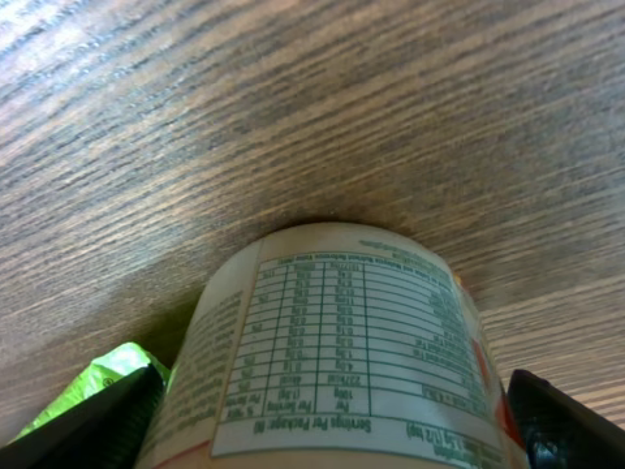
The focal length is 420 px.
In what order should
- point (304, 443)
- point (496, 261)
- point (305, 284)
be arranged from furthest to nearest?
point (496, 261), point (305, 284), point (304, 443)

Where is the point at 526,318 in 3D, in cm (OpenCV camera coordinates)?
(5.6, 2.2, 10.7)

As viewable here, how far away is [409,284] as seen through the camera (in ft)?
0.251

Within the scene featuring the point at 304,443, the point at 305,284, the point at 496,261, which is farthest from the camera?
the point at 496,261

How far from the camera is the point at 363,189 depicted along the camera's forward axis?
0.293 ft

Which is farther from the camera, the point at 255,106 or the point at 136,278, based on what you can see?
the point at 136,278

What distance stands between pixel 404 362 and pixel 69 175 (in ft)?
0.260

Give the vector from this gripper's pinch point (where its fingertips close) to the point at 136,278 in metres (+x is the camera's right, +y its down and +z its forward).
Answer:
(-0.049, -0.023, 0.014)

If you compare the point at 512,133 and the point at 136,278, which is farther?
the point at 136,278

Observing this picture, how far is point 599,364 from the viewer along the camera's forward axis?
0.116 meters

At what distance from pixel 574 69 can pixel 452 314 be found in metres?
0.049

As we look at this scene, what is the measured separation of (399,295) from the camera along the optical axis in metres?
0.073

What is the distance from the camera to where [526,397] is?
82 millimetres

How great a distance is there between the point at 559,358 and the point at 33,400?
0.547ft

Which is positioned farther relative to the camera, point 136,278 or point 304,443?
point 136,278

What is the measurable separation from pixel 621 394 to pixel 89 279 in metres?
0.156

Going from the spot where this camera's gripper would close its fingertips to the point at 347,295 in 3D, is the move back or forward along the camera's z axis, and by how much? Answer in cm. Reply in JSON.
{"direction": "back", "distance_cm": 2.3}

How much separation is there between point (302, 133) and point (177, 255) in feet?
0.146

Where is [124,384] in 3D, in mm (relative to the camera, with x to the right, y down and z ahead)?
(-36, 29, 82)

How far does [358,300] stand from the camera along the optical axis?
71 millimetres

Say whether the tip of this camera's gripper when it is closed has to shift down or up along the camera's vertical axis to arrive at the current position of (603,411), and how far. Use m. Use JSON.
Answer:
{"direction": "down", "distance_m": 0.022}

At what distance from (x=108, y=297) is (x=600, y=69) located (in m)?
0.122

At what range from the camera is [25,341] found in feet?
0.416

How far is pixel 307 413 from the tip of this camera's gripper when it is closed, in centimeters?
4.1

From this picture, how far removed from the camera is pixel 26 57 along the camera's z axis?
79mm

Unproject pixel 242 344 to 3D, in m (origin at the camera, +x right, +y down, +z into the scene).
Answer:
(-0.011, 0.018, 0.069)

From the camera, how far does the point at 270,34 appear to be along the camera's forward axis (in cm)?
7.3
